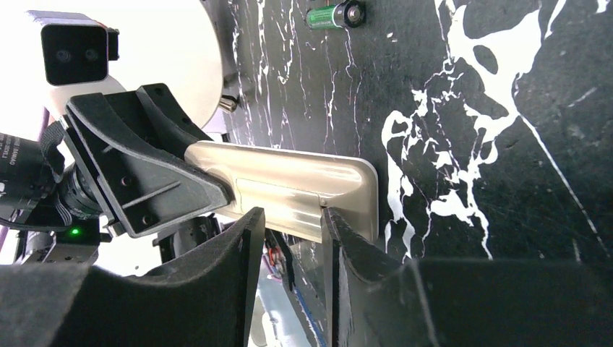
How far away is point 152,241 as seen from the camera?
1.419 feet

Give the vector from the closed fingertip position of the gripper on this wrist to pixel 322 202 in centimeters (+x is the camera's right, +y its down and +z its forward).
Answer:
(1.5, -0.5, 0.5)

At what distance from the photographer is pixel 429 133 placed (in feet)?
0.363

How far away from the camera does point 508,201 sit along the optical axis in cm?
8.8

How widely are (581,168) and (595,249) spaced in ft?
0.062

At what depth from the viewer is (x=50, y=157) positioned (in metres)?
0.245

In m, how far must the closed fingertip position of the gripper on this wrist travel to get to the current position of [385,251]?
0.053

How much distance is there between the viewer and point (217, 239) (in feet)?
0.324

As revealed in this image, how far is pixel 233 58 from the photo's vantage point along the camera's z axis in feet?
1.332

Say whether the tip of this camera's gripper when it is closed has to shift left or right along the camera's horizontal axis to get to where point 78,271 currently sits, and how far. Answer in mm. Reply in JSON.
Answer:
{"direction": "left", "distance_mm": 17}

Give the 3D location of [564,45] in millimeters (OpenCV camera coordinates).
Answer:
(55, -28, 66)

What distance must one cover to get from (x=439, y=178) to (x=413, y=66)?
0.041 metres

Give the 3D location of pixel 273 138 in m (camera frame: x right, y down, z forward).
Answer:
(-0.034, -0.039, 0.319)

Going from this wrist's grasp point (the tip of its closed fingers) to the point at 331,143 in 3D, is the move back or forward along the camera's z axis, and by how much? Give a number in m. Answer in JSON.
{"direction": "forward", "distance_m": 0.042}

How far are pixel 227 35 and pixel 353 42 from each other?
316 millimetres

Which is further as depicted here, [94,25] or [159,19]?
[159,19]

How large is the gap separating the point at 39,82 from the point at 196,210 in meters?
0.139

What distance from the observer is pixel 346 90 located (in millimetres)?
157

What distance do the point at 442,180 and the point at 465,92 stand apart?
3.2cm

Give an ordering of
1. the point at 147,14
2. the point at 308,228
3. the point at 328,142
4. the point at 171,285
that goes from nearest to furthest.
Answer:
the point at 171,285 → the point at 308,228 → the point at 328,142 → the point at 147,14

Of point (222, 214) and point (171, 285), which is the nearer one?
point (171, 285)

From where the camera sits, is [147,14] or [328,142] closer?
[328,142]

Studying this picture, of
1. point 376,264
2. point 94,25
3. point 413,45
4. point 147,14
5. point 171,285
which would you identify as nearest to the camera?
point 171,285

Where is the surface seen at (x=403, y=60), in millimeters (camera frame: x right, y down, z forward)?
(35, -42, 114)

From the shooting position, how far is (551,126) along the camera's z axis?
7.3cm

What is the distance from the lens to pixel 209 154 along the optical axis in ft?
0.631

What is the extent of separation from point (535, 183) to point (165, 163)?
18.5cm
